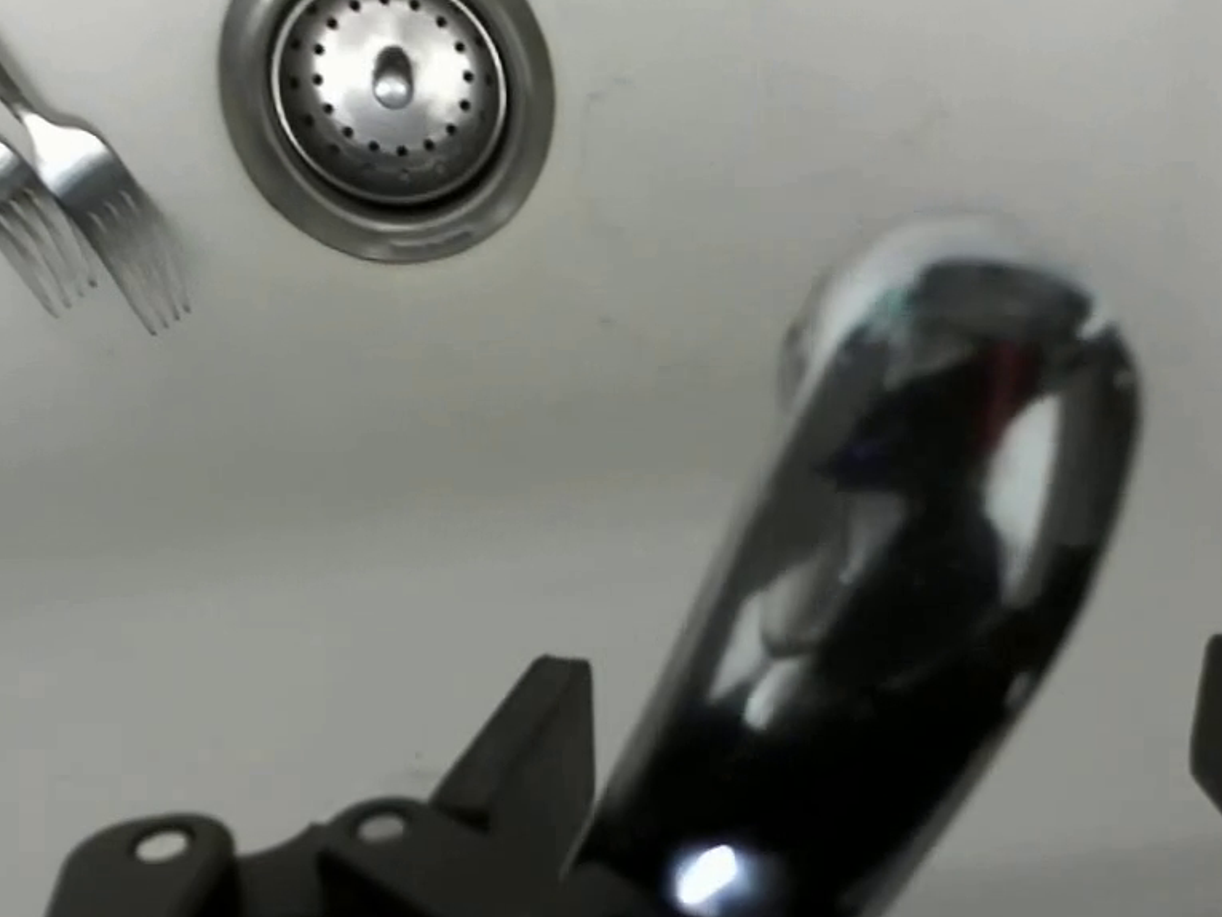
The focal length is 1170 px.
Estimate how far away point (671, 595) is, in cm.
46.8
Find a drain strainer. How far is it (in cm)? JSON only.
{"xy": [384, 58], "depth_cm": 40.5}
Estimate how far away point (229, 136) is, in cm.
40.9
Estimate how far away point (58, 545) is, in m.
0.446
